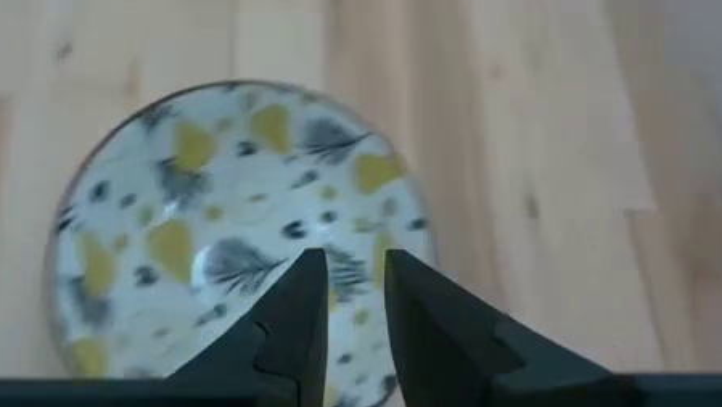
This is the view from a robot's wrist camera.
checking depth order, the spot at pixel column 631, row 325 or the spot at pixel column 29, row 354 nearer the camera?
The spot at pixel column 29, row 354

What is the distance between the camera and the spot at pixel column 621, row 177?
0.288 meters

I need to know if the spot at pixel column 365, row 44 is closer than 0.4 meters to the camera. Return a boolean.
True

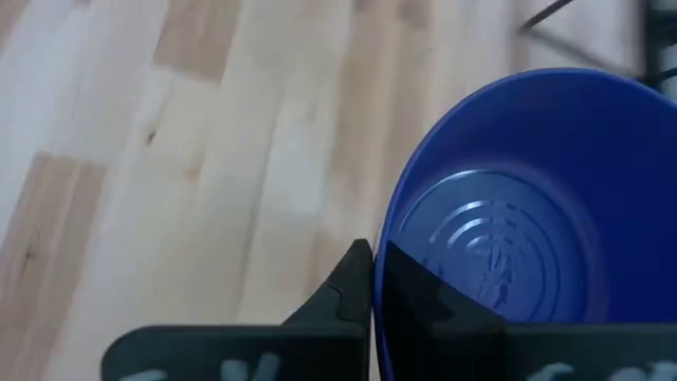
checking depth order, the spot at pixel column 70, row 181 or the spot at pixel column 371, row 149 nearer the camera?
The spot at pixel column 70, row 181

What is the distance between the camera and the spot at pixel column 431, row 249?
0.129 meters

I need to know if the spot at pixel column 610, row 188 is closer than 0.06 meters to the camera. Return a boolean.
False

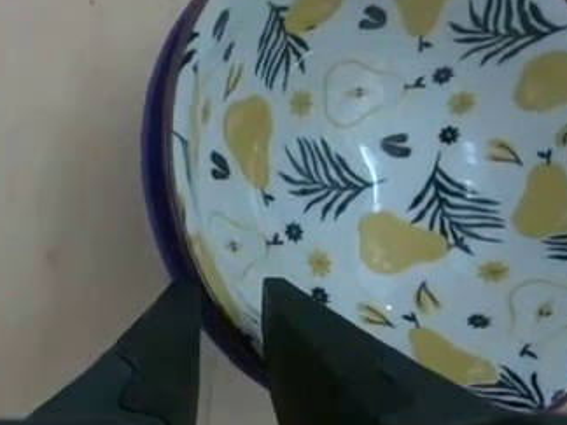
checking depth order, the spot at pixel column 350, row 401 or the spot at pixel column 263, row 222 nearer the camera?
The spot at pixel column 350, row 401

What is the distance between the camera and the spot at pixel column 88, row 387?
0.062 meters

I need to know if the spot at pixel column 254, row 100 is closer than 0.06 meters to the camera. Return a boolean.
False

